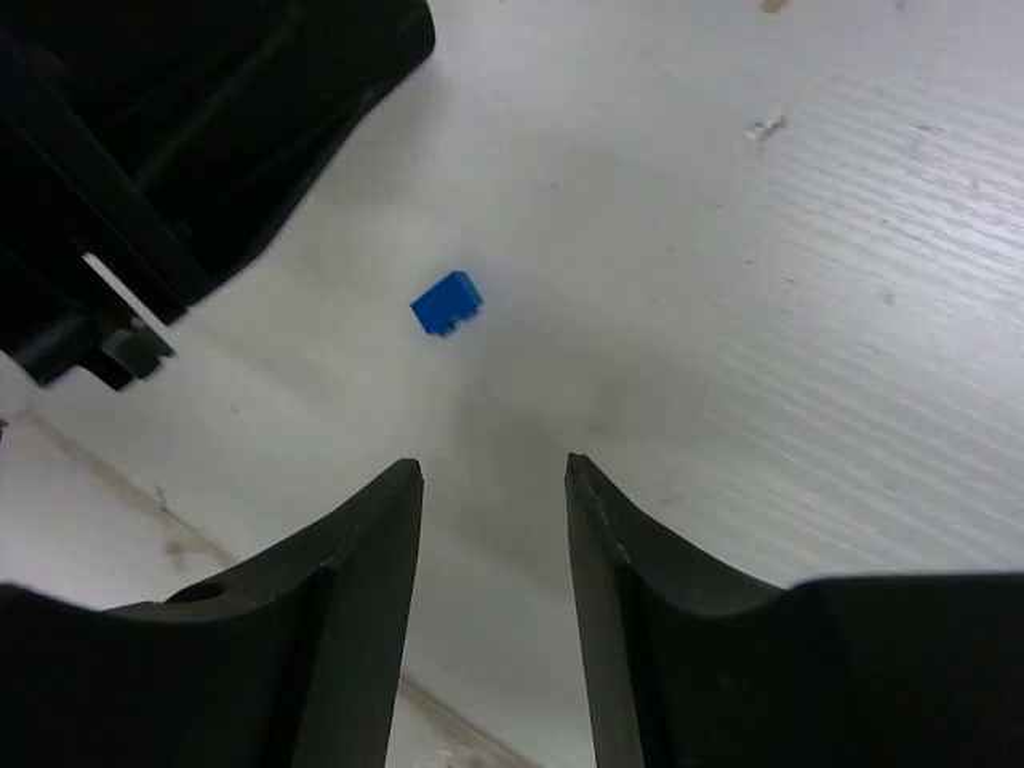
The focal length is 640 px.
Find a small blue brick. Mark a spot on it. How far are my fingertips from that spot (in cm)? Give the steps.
Where the fingertips would meet: pixel (493, 470), depth ≈ 14.9 cm
Small blue brick: pixel (453, 300), depth ≈ 16.5 cm
Ahead = object depth - fingertip depth = 16.5 - 14.9 = 1.6 cm
Right of the fingertips ≈ -1.1 cm
Down from the fingertips ≈ -4.2 cm
Distance = √(ahead² + right² + down²) = √(1.6² + (-1.1)² + (-4.2)²) = 4.6 cm
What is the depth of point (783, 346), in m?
0.143
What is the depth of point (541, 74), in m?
0.156
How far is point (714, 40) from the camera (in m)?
0.142
